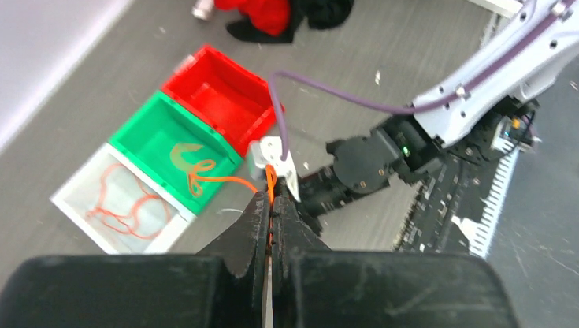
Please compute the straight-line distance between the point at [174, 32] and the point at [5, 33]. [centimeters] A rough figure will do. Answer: 29 centimeters
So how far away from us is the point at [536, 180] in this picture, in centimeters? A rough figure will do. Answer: 62 centimeters
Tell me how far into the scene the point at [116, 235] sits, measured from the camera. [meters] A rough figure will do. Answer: 0.56 meters
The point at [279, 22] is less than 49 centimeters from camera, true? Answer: No
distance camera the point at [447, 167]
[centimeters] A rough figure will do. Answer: 62 centimeters
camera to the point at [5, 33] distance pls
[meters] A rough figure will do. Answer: 0.54 meters
